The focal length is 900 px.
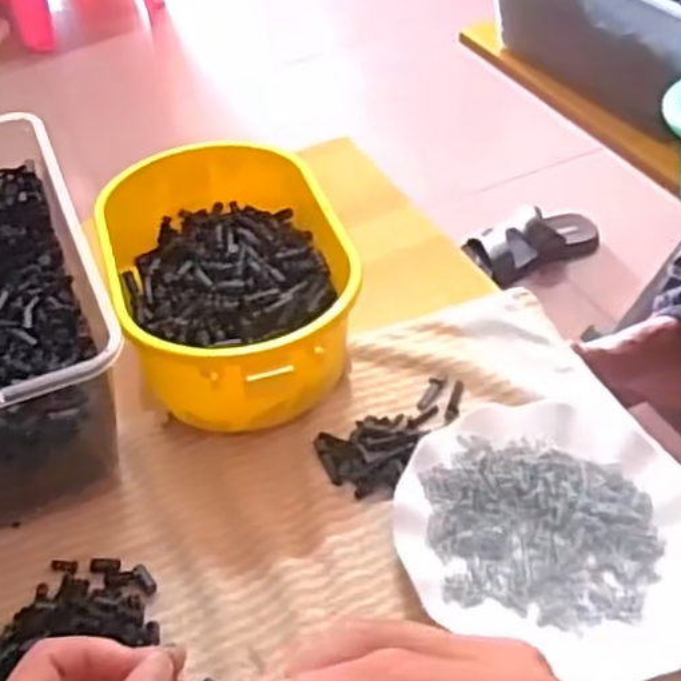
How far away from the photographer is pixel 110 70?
208.6 cm

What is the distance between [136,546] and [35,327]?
15.9 centimetres

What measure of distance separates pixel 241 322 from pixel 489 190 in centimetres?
101.2

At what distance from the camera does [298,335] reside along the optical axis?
1.823ft

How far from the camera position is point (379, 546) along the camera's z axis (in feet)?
1.872

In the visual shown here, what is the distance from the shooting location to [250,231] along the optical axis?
2.292ft

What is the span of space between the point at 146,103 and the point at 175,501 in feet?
5.825

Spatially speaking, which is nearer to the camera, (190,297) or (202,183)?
(190,297)

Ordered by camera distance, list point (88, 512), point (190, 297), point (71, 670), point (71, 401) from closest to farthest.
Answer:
point (71, 670) < point (71, 401) < point (88, 512) < point (190, 297)

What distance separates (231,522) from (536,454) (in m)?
0.201

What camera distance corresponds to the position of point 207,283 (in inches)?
25.81

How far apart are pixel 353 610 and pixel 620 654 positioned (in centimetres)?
14.5

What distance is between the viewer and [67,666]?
0.405m

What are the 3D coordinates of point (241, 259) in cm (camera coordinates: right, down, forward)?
(-7.7, -6.2, 66.8)

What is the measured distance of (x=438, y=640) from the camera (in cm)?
30.3

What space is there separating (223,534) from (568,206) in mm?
1127

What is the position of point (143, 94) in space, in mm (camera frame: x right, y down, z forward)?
(-494, -617, 2159)

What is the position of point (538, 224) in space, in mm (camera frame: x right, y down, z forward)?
(308, -188, 1472)

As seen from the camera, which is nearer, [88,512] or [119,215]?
[88,512]

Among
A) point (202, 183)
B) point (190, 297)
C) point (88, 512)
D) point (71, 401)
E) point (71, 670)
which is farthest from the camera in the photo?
point (202, 183)

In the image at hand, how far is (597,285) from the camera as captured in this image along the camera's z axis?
1462 millimetres

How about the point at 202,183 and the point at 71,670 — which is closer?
the point at 71,670

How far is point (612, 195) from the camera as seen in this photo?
4.992ft
